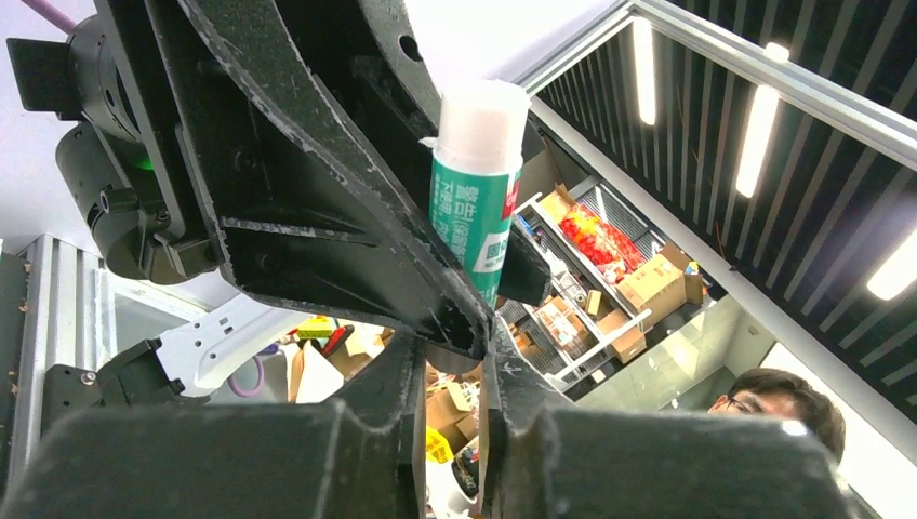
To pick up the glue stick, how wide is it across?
1.8 centimeters

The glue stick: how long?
3.9 centimeters

